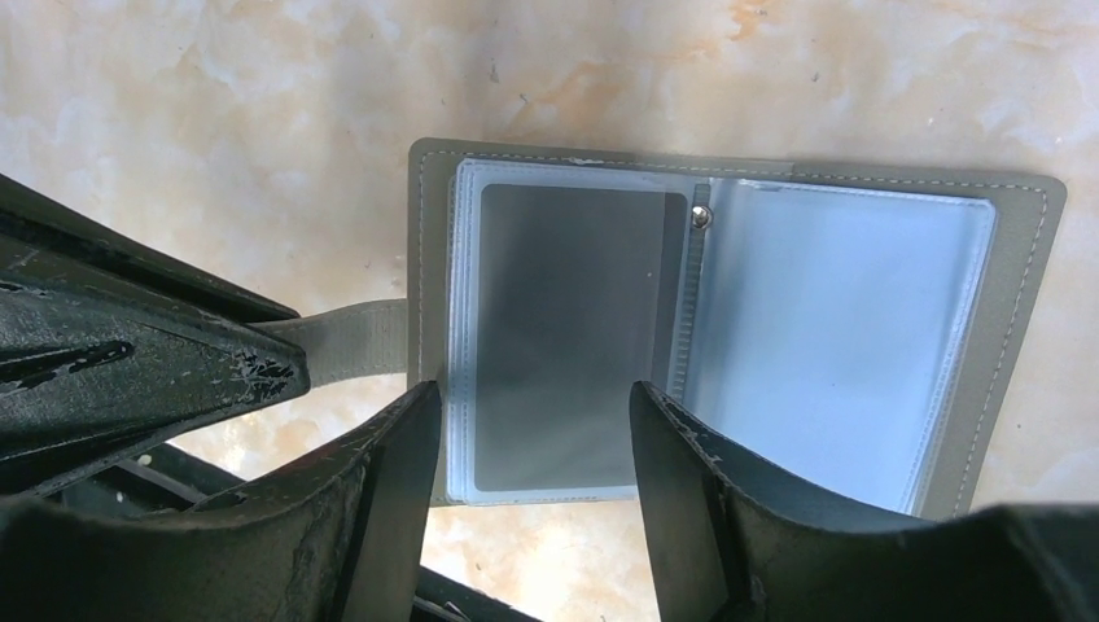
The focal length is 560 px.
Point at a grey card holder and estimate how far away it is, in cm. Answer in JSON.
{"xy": [806, 290], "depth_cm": 14.2}
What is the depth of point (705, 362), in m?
0.154
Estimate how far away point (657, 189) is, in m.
0.143
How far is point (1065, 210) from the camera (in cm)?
13.3
